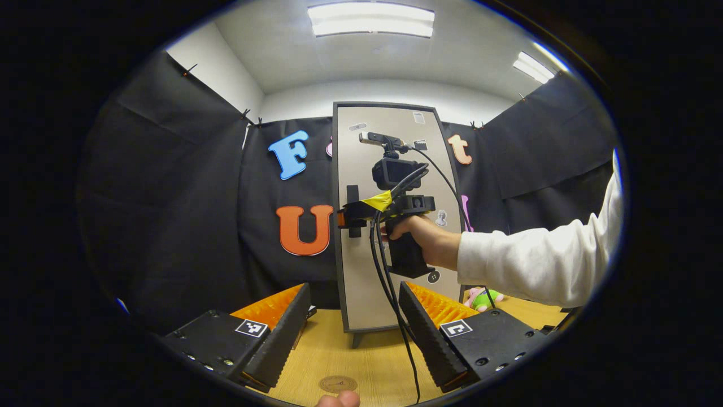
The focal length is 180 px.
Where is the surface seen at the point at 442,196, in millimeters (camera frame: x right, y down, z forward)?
(239, -25, 484)

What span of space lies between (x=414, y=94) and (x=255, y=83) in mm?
1958

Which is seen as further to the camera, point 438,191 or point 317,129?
point 317,129

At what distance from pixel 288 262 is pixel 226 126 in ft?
3.19

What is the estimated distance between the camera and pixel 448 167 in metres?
0.50

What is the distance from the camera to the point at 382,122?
52.1 cm

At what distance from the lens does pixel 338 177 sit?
0.47m

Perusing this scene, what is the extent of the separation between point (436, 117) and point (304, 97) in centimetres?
180.3

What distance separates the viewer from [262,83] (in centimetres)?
156.3

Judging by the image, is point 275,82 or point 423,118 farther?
point 275,82

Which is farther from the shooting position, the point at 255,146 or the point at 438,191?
the point at 255,146

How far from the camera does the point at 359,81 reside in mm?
1709

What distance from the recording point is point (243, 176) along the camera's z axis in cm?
90.2

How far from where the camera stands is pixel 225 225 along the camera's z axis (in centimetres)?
73.5

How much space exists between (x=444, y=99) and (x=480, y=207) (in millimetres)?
1493

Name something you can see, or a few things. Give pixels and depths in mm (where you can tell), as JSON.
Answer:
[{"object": "cabinet", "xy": [361, 294], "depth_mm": 427}, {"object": "white sleeve", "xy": [536, 265]}, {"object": "wooden table", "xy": [367, 362]}, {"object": "coaster", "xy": [338, 384]}]

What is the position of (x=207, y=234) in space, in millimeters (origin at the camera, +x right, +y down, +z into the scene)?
(-730, 164, 620)

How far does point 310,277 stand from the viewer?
801mm
